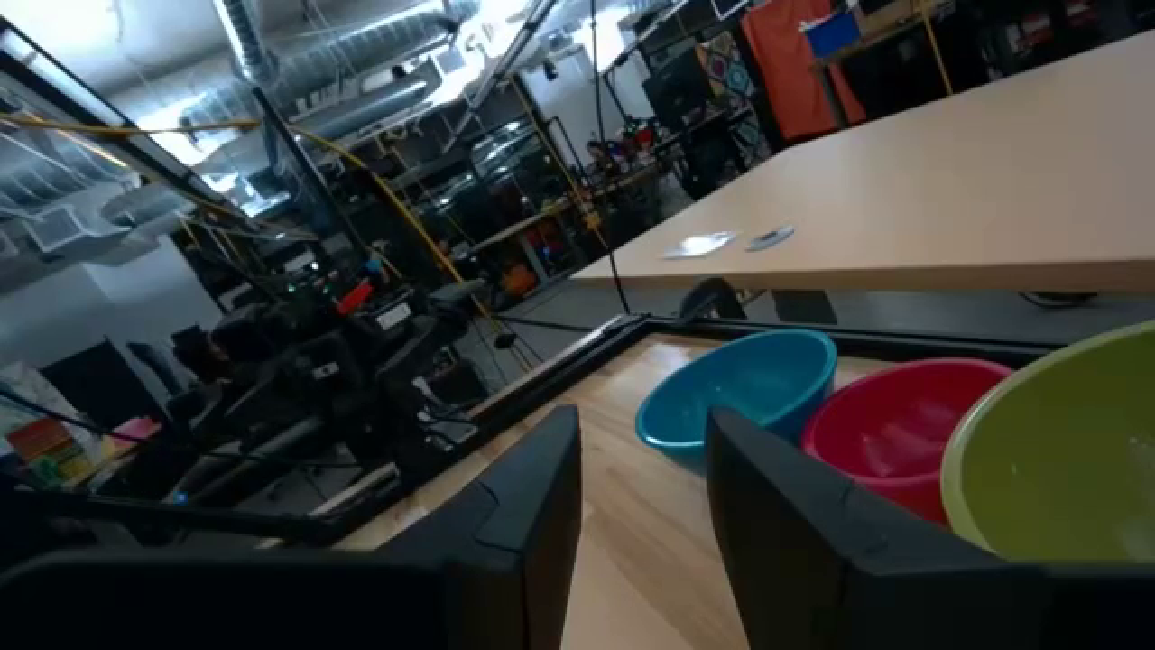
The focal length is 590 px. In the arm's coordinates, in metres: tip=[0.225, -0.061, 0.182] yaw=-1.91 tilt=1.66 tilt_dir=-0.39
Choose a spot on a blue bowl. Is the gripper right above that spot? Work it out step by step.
Blue bowl: pixel (764, 376)
Spot straight below the gripper: below the image
Gap right in the image: about 0.066 m
Gap up in the image: about 0.334 m
Image right, in the arm's axes = (cos(yaw), sin(yaw)) = (cos(-1.91), sin(-1.91)) = (-0.333, -0.943)
Image up, in the arm's axes = (-sin(yaw), cos(yaw)) = (0.943, -0.333)
Move = gap right * image right + gap up * image up = 0.066 * (-0.333, -0.943) + 0.334 * (0.943, -0.333) = (0.293, -0.173) m
Target = tip + move = (0.225, -0.061) + (0.293, -0.173) = (0.518, -0.234) m
Length of the move = sqrt(0.293^2 + (-0.173)^2) = 0.340 m
Lined up (within 0.02 m)? 0.340 >= 0.02, so no
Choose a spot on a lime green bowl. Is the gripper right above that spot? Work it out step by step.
Lime green bowl: pixel (1049, 461)
Spot straight below the gripper: below the image
Gap right in the image: about 0.134 m
Gap up in the image: about 0.126 m
Image right, in the arm's axes = (cos(yaw), sin(yaw)) = (cos(-1.91), sin(-1.91)) = (-0.333, -0.943)
Image up, in the arm's axes = (-sin(yaw), cos(yaw)) = (0.943, -0.333)
Move = gap right * image right + gap up * image up = 0.134 * (-0.333, -0.943) + 0.126 * (0.943, -0.333) = (0.074, -0.168) m
Target = tip + move = (0.225, -0.061) + (0.074, -0.168) = (0.299, -0.229) m
Length of the move = sqrt(0.074^2 + (-0.168)^2) = 0.184 m
Lined up (within 0.02 m)? 0.184 >= 0.02, so no
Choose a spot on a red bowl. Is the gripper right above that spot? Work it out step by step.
Red bowl: pixel (879, 430)
Spot straight below the gripper: below the image
Gap right in the image: about 0.100 m
Gap up in the image: about 0.220 m
Image right, in the arm's axes = (cos(yaw), sin(yaw)) = (cos(-1.91), sin(-1.91)) = (-0.333, -0.943)
Image up, in the arm's axes = (-sin(yaw), cos(yaw)) = (0.943, -0.333)
Move = gap right * image right + gap up * image up = 0.100 * (-0.333, -0.943) + 0.220 * (0.943, -0.333) = (0.174, -0.168) m
Target = tip + move = (0.225, -0.061) + (0.174, -0.168) = (0.399, -0.229) m
Length of the move = sqrt(0.174^2 + (-0.168)^2) = 0.242 m
Lined up (within 0.02 m)? 0.242 >= 0.02, so no
